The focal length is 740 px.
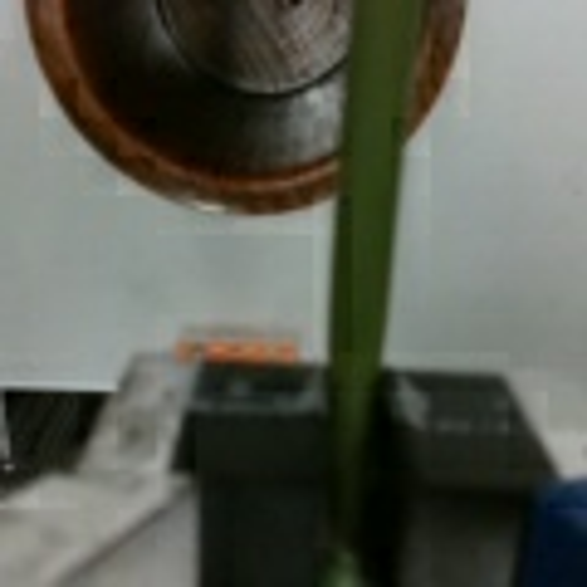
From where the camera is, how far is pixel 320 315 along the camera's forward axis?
34.9 centimetres

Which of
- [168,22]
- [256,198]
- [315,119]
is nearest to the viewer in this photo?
[256,198]

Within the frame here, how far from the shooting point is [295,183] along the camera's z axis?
167 mm

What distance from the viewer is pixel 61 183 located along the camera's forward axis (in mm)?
318

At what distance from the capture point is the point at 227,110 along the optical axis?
245 millimetres

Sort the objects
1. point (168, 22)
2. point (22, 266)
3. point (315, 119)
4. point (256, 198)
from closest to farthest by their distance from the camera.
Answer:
point (256, 198), point (315, 119), point (168, 22), point (22, 266)

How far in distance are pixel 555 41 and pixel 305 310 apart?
154 millimetres

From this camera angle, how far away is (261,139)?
0.208 meters

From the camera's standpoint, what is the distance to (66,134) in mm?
308

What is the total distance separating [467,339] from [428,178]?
83 mm

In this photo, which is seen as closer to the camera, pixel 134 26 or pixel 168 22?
pixel 134 26

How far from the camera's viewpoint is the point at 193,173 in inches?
6.52

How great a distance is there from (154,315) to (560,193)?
7.51 inches

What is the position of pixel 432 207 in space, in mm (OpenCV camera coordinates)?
(51, -48, 327)

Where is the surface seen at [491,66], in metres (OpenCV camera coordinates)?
(0.070, -0.101, 0.302)

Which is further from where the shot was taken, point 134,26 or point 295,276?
point 295,276

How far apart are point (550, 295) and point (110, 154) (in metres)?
0.240

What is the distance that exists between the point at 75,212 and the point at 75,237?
0.011 meters

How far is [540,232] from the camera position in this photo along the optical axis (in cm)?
33.3

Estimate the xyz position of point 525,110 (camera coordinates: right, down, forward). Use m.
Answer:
(0.086, -0.086, 0.310)

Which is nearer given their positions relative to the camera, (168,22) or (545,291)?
(168,22)

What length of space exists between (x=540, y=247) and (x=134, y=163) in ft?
0.729

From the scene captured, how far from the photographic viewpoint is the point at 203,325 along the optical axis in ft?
1.146
